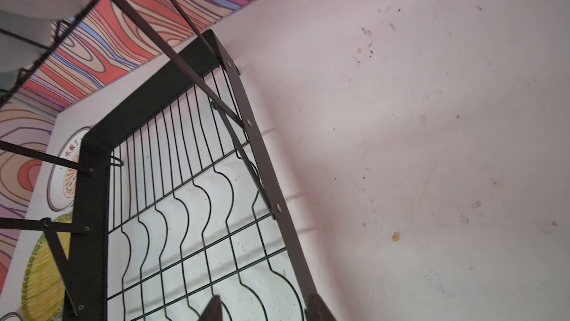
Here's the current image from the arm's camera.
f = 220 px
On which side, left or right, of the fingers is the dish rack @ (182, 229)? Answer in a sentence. To grasp the dish rack @ (182, 229), the jaws have to slide left.
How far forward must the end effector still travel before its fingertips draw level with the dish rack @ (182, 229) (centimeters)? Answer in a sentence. The gripper's remaining advance to be level with the dish rack @ (182, 229) is 16.6 cm.
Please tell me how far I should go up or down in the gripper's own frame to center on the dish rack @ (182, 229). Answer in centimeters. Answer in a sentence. The up/down offset of the dish rack @ (182, 229) from the tool axis, in the gripper frame, is 9.2 cm down.
